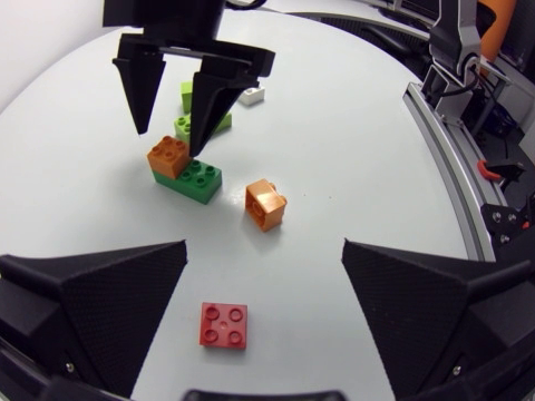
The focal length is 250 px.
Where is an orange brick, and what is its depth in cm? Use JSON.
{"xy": [168, 157], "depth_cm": 21.2}
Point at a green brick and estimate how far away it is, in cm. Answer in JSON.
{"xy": [198, 182], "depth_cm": 22.5}
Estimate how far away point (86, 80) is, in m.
0.385
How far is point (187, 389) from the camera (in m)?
0.130
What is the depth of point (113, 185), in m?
0.237
